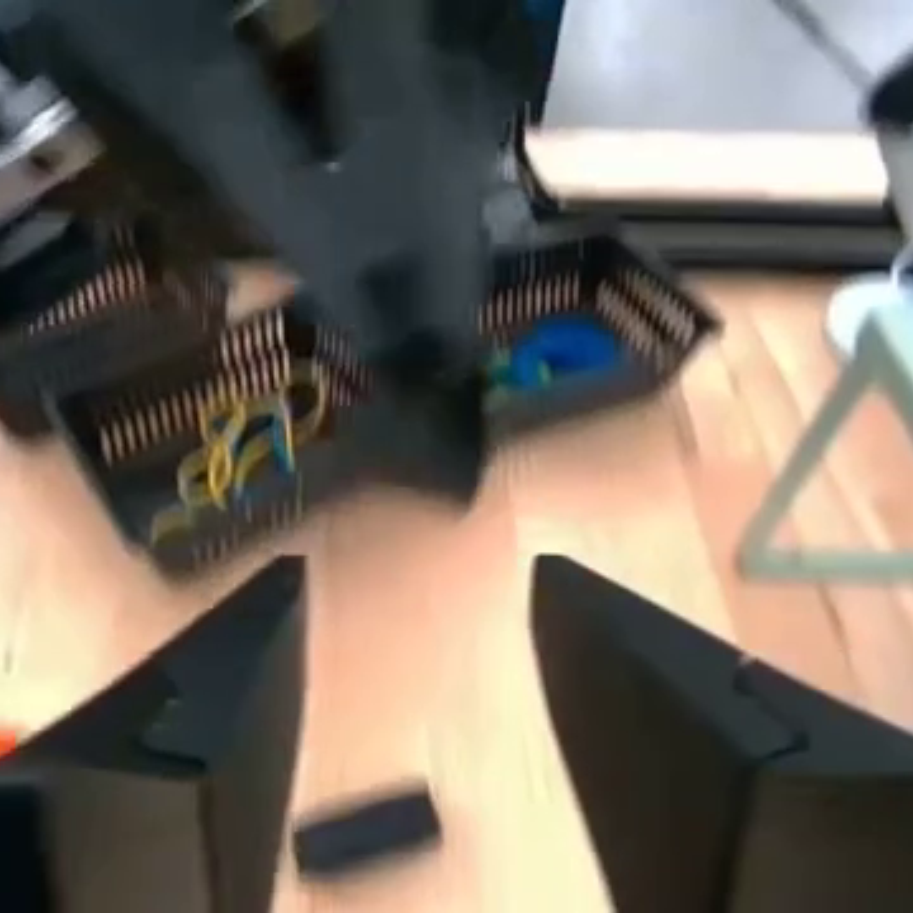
* **depth reading for the small dark clip (meters):** 0.302
* **alignment offset from the gripper's centerline to the small dark clip (meters; positive means right and up):** -0.004, -0.179
